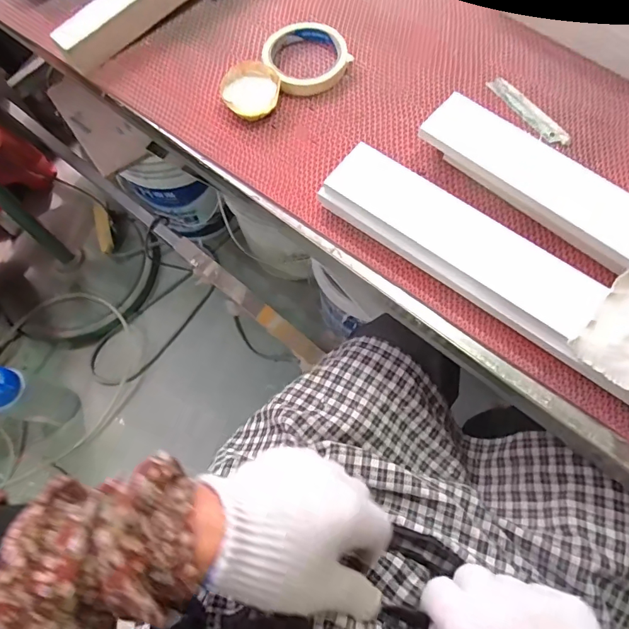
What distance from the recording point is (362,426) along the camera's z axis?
1.455 feet

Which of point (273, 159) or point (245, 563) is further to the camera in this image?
point (273, 159)

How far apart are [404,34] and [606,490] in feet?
1.712

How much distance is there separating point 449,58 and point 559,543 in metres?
0.501

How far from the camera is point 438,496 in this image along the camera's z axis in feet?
1.226

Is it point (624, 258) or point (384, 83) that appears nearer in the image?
point (624, 258)

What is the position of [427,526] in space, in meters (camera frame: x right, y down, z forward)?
(0.095, 0.178, 0.373)

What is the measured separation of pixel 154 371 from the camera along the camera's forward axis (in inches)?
44.05

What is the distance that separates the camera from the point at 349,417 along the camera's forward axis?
0.448 metres

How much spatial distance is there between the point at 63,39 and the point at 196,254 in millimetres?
544

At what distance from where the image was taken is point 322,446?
1.347 feet

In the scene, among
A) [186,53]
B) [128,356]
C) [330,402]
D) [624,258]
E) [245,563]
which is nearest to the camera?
[245,563]

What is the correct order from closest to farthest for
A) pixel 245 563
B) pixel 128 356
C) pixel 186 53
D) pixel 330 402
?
pixel 245 563 → pixel 330 402 → pixel 186 53 → pixel 128 356

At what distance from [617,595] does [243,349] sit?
35.49 inches

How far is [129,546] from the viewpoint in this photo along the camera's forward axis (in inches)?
8.33

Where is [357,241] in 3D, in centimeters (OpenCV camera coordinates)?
(4.2, -7.1, 42.8)

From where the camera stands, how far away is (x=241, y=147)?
0.472 m

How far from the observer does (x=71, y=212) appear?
128.2cm

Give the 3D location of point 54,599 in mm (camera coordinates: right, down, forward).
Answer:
(-119, 131, 204)

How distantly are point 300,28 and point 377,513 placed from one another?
50.3 cm

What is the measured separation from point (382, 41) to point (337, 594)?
0.550 meters

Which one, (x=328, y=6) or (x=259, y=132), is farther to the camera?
(x=328, y=6)

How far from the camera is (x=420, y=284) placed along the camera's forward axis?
0.409m
